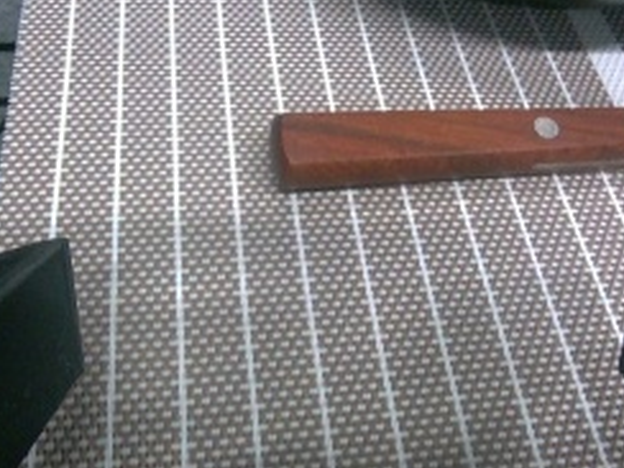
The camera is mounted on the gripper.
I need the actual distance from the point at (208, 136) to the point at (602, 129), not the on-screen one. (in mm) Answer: about 94 millimetres
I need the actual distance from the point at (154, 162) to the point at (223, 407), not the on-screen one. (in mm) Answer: about 57 millimetres
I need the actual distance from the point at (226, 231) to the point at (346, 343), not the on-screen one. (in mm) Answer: about 34 millimetres
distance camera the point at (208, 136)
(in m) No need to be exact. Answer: about 0.13 metres
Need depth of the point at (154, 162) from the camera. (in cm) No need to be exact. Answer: about 12 centimetres
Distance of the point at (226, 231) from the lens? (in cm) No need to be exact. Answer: about 12 centimetres
